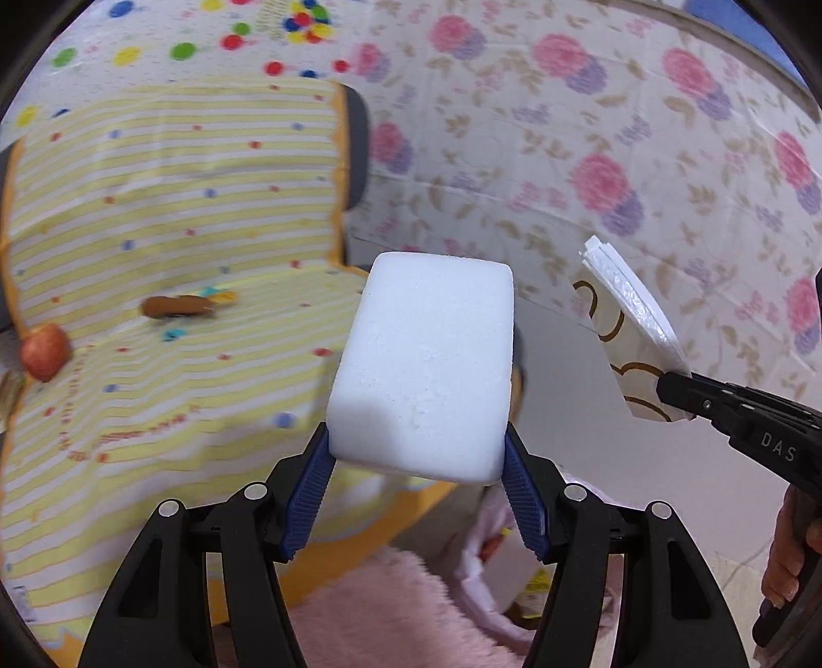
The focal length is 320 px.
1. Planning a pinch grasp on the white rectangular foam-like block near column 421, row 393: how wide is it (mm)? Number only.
64
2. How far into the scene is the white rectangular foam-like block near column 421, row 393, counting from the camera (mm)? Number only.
111
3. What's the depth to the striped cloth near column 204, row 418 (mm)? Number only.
195
